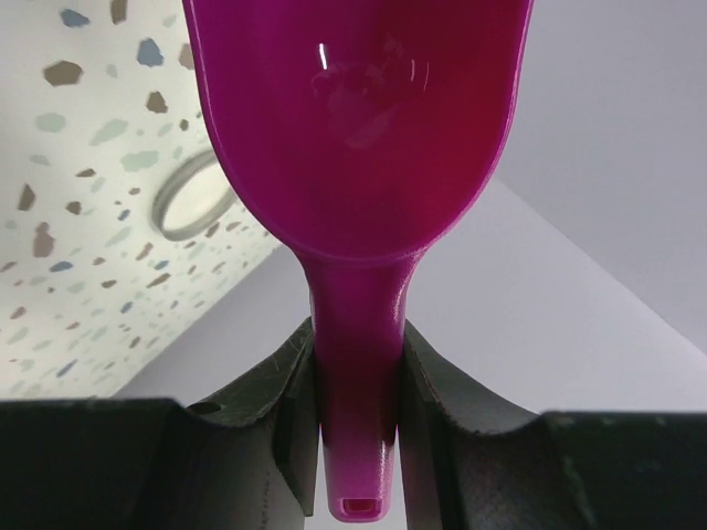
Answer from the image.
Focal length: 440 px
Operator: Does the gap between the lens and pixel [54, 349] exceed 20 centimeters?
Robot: yes
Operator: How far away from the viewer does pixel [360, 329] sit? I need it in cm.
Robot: Depth: 10.1 centimeters.
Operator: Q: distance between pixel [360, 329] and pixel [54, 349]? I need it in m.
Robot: Around 0.345 meters.
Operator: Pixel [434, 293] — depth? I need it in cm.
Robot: I'd say 72.2 centimeters.
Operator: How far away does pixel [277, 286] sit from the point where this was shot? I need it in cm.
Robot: 66.5 centimeters.
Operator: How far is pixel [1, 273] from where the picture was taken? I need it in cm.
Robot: The depth is 23.8 centimeters.
